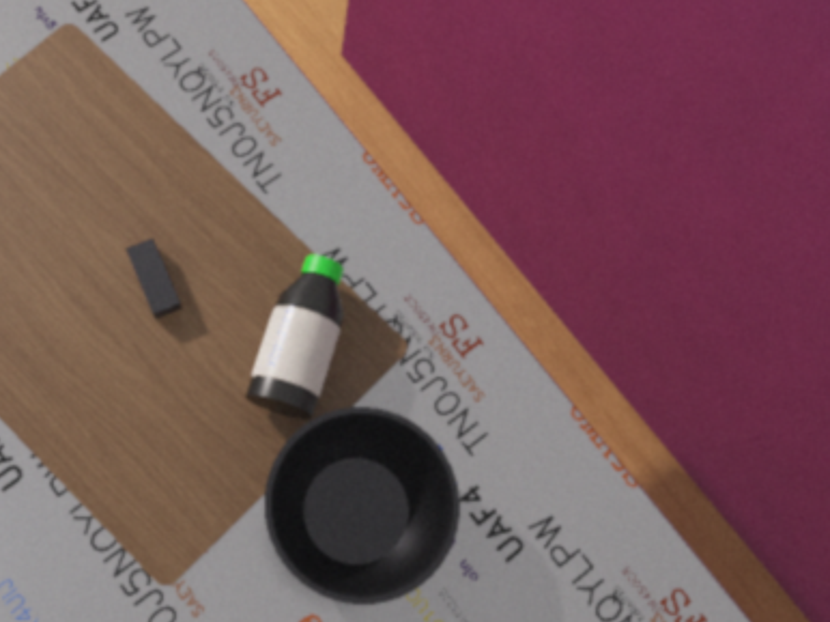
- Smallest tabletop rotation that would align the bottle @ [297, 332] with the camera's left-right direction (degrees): 74°
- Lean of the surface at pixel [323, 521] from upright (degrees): 90°
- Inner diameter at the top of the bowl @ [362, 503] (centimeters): 12.6 cm
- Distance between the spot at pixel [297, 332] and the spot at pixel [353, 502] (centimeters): 13.3 cm
